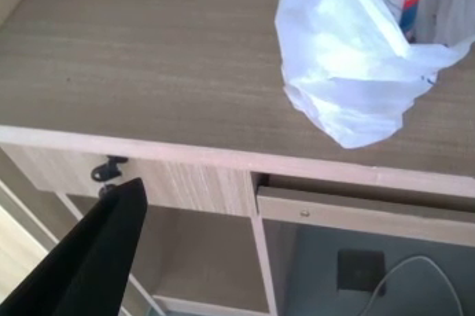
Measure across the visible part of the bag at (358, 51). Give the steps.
True size: about 15.8 cm
Endpoints: (282, 51), (467, 51)
Size in the image = 467 - 282 = 185 px
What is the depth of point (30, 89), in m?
0.458
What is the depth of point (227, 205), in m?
0.528
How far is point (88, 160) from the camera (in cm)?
47.8
